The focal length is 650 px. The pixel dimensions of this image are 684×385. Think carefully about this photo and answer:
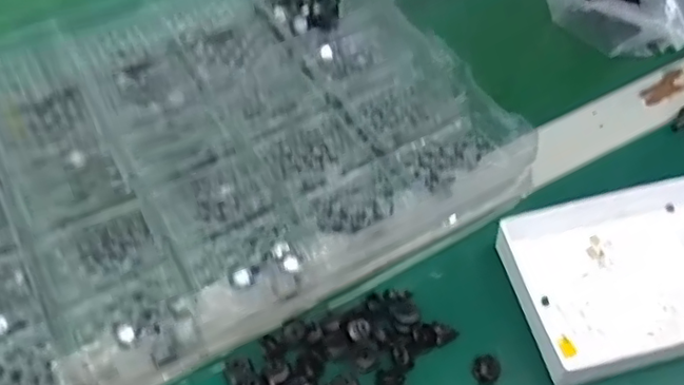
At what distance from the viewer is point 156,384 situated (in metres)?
0.356

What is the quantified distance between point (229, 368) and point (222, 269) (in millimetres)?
59

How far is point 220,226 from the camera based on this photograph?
406 millimetres

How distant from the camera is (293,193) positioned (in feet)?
1.360

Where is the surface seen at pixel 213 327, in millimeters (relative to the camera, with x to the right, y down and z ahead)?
(-71, 76, 368)

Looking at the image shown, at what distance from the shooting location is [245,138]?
44.9cm

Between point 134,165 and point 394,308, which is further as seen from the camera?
point 134,165

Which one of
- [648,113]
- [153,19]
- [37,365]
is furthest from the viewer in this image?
[153,19]

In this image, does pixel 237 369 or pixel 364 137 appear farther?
pixel 364 137

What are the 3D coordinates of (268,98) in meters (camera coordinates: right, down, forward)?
(-0.050, -0.064, 0.479)

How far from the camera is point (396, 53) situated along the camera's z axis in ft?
1.624

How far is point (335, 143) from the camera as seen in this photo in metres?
0.440

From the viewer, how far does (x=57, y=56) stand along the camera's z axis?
0.519 meters

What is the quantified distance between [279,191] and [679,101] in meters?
0.290

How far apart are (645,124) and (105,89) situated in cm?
39.0

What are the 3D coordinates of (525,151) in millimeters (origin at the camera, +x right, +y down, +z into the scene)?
(115, -25, 402)

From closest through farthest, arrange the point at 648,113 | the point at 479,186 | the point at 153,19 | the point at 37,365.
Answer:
the point at 37,365
the point at 479,186
the point at 648,113
the point at 153,19

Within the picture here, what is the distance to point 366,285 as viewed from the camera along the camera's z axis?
0.379 meters

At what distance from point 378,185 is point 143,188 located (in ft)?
0.483

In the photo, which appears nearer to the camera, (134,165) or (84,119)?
(134,165)

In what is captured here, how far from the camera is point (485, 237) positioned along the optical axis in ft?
1.271

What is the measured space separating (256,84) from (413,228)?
17.1 cm

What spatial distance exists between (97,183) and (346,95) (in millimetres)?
175
